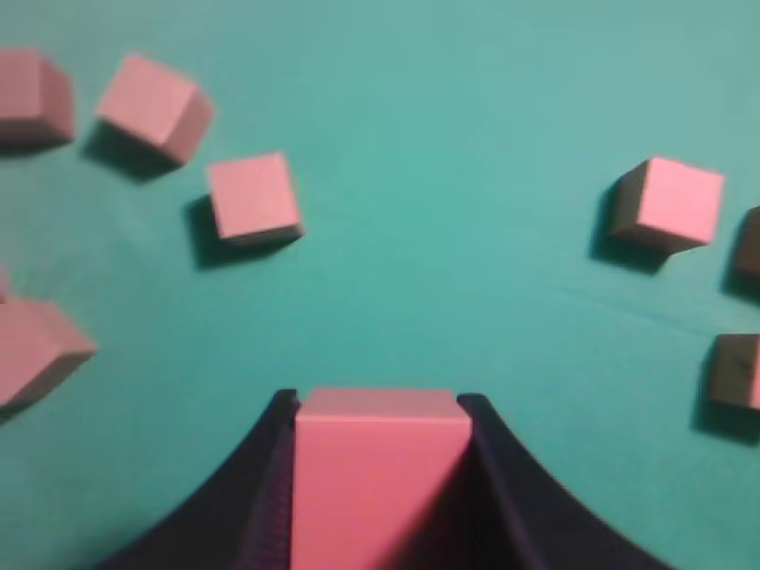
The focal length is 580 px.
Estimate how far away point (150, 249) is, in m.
0.250
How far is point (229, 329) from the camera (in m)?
0.248
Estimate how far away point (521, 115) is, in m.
0.269
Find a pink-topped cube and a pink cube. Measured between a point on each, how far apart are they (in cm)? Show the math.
Pink-topped cube: at (669, 198), depth: about 23.7 cm
Pink cube: at (157, 106), depth: about 23.1 cm
Offset across the image: about 20.8 cm
Depth offset = 23.7 - 23.1 = 0.6 cm
Distance = sqrt(offset across the image^2 + depth offset^2) = sqrt(20.8^2 + 0.6^2) = 20.8 cm
